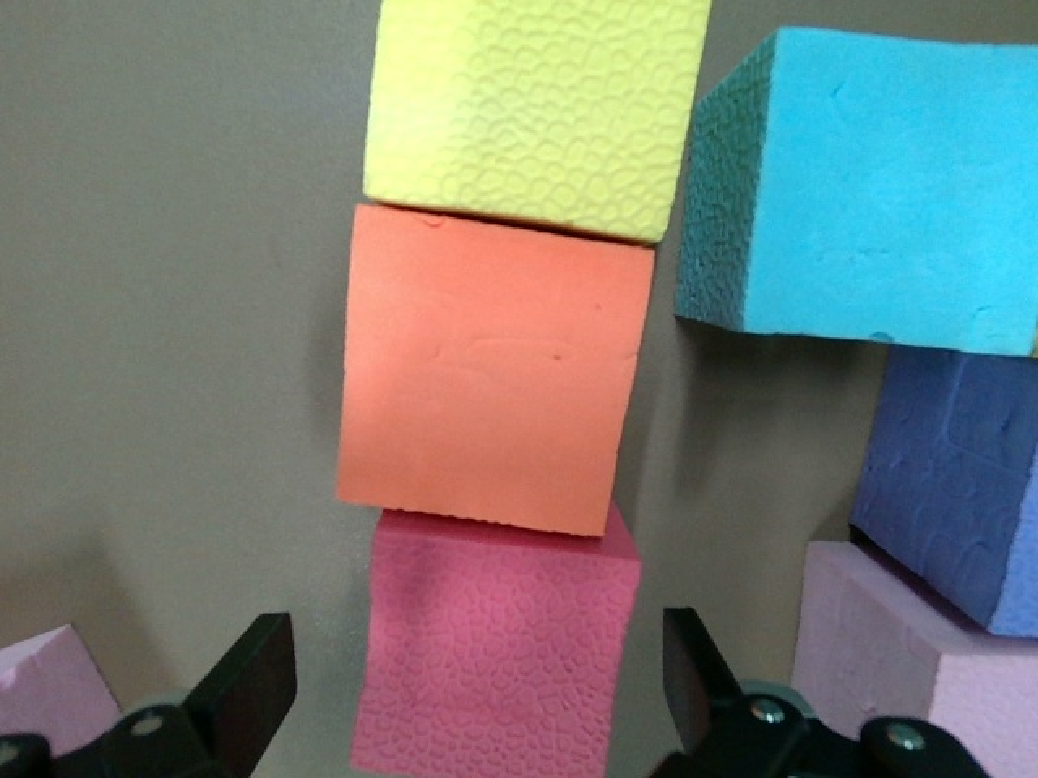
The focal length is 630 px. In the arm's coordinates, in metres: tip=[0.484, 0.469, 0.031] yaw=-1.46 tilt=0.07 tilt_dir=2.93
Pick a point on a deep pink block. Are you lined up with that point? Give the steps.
Deep pink block: at (498, 623)
Spot straight below the gripper: (481, 619)
Gap right in the picture ≈ 0.006 m
Gap up in the picture ≈ 0.018 m
Picture right, in the arm's axes = (cos(yaw), sin(yaw)) = (cos(-1.46), sin(-1.46)) = (0.111, -0.994)
Picture up, in the arm's axes = (-sin(yaw), cos(yaw)) = (0.994, 0.111)
Move = gap right · picture right + gap up · picture up = 0.006 · (0.111, -0.994) + 0.018 · (0.994, 0.111) = (0.019, -0.004) m
Target = tip + move = (0.484, 0.469) + (0.019, -0.004) = (0.503, 0.465) m
Distance to move = √(0.019² + (-0.004)²) = 0.019 m
Lined up (within 0.02 m)? 0.019 < 0.02, so yes
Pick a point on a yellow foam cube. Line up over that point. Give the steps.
Yellow foam cube: at (539, 112)
Spot straight below the gripper: (481, 619)
Gap right in the picture ≈ 0.016 m
Gap up in the picture ≈ 0.116 m
Picture right, in the arm's axes = (cos(yaw), sin(yaw)) = (cos(-1.46), sin(-1.46)) = (0.111, -0.994)
Picture up, in the arm's axes = (-sin(yaw), cos(yaw)) = (0.994, 0.111)
Move = gap right · picture right + gap up · picture up = 0.016 · (0.111, -0.994) + 0.116 · (0.994, 0.111) = (0.117, -0.003) m
Target = tip + move = (0.484, 0.469) + (0.117, -0.003) = (0.601, 0.466) m
Distance to move = √(0.117² + (-0.003)²) = 0.117 m
Lined up before moving (within 0.02 m)? 0.117 ≥ 0.02, so no
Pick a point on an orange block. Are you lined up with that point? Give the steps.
Orange block: at (495, 333)
Spot straight below the gripper: (481, 619)
Gap right in the picture ≈ 0.007 m
Gap up in the picture ≈ 0.078 m
Picture right, in the arm's axes = (cos(yaw), sin(yaw)) = (cos(-1.46), sin(-1.46)) = (0.111, -0.994)
Picture up, in the arm's axes = (-sin(yaw), cos(yaw)) = (0.994, 0.111)
Move = gap right · picture right + gap up · picture up = 0.007 · (0.111, -0.994) + 0.078 · (0.994, 0.111) = (0.078, 0.002) m
Target = tip + move = (0.484, 0.469) + (0.078, 0.002) = (0.562, 0.471) m
Distance to move = √(0.078² + 0.002²) = 0.078 m
Lined up (within 0.02 m)? 0.078 ≥ 0.02, so no
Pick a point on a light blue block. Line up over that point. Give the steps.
Light blue block: at (863, 206)
Spot straight below the gripper: (481, 619)
Gap right in the picture ≈ 0.079 m
Gap up in the picture ≈ 0.101 m
Picture right, in the arm's axes = (cos(yaw), sin(yaw)) = (cos(-1.46), sin(-1.46)) = (0.111, -0.994)
Picture up, in the arm's axes = (-sin(yaw), cos(yaw)) = (0.994, 0.111)
Move = gap right · picture right + gap up · picture up = 0.079 · (0.111, -0.994) + 0.101 · (0.994, 0.111) = (0.109, -0.067) m
Target = tip + move = (0.484, 0.469) + (0.109, -0.067) = (0.593, 0.402) m
Distance to move = √(0.109² + (-0.067)²) = 0.128 m
Lined up before moving (within 0.02 m)? 0.128 ≥ 0.02, so no
